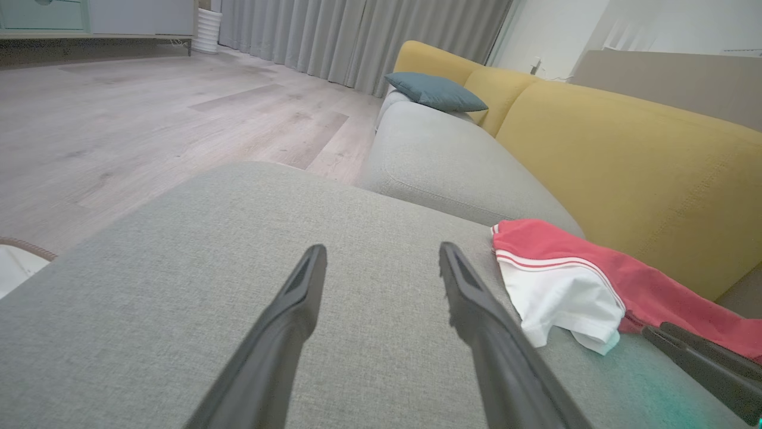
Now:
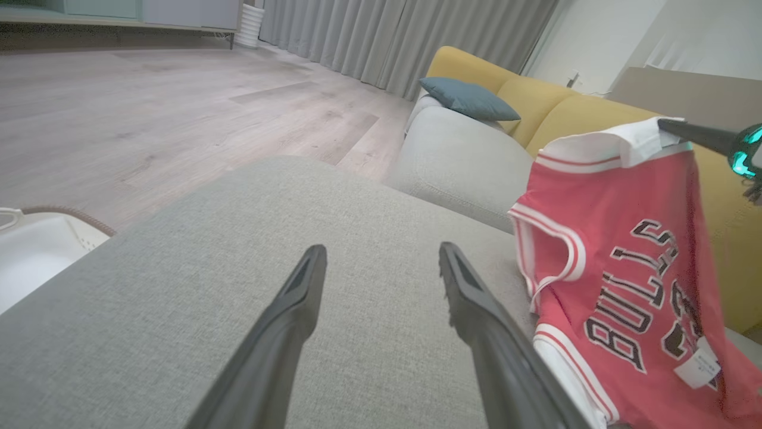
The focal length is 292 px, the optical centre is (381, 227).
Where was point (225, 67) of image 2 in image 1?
[183, 75]
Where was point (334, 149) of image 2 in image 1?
[304, 152]
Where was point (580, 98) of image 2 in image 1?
[544, 84]
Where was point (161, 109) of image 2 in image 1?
[114, 123]
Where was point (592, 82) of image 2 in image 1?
[554, 68]
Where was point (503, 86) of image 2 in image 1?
[469, 77]
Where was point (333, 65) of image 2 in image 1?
[298, 66]
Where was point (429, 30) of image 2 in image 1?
[392, 25]
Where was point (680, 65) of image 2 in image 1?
[636, 45]
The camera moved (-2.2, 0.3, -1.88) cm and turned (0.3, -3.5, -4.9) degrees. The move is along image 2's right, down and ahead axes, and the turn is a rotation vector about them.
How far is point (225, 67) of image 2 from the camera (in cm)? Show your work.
Same point in image 1: (183, 75)
Lens distortion: small
Corrected for the turn = (183, 75) rotated by (-0.3, 3.5, 4.9) degrees = (221, 68)
Parallax in x = 221 - 225 = -4 px, too small to triangulate
Depth by eye: about 201.3 cm
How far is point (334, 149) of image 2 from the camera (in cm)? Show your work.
Same point in image 1: (304, 152)
Lens distortion: small
Corrected for the turn = (304, 152) rotated by (-0.3, 3.5, 4.9) degrees = (329, 149)
Parallax in x = 329 - 334 = -5 px, too small to triangulate
Depth by eye: about 148.0 cm
